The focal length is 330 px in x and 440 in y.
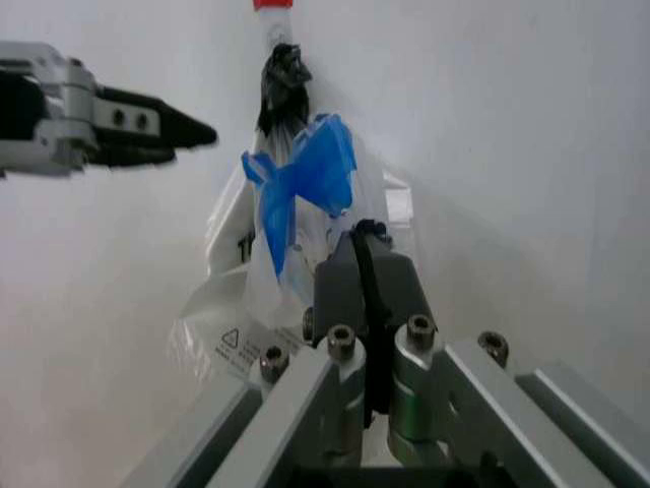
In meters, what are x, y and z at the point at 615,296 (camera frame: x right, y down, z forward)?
(0.382, 0.047, 0.424)

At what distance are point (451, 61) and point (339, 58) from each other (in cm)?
14.5

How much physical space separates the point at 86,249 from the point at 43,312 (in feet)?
0.505

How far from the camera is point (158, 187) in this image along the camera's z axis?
0.534m

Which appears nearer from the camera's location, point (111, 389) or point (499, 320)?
point (499, 320)

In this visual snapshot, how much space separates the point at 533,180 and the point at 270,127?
349 millimetres

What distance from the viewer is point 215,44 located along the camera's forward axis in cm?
47.9

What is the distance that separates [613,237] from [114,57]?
0.737 metres

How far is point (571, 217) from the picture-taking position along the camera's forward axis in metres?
0.421

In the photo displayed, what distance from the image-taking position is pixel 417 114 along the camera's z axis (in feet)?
1.439

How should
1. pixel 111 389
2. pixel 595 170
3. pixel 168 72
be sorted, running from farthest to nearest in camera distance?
1. pixel 111 389
2. pixel 168 72
3. pixel 595 170

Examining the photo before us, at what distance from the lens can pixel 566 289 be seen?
1.426 feet

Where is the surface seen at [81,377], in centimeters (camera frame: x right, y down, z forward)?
(-46.3, 18.8, 63.3)

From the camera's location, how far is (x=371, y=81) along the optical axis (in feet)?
1.457

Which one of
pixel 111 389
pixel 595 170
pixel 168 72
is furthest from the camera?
pixel 111 389

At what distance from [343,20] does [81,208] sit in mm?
500

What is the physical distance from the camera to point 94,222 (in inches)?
22.46

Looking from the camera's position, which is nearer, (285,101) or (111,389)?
(285,101)

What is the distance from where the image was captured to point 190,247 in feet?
1.768

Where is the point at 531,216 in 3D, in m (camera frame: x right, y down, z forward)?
(0.276, -0.031, 0.430)

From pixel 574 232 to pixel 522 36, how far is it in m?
0.198

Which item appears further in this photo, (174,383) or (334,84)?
(174,383)

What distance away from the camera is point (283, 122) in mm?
439
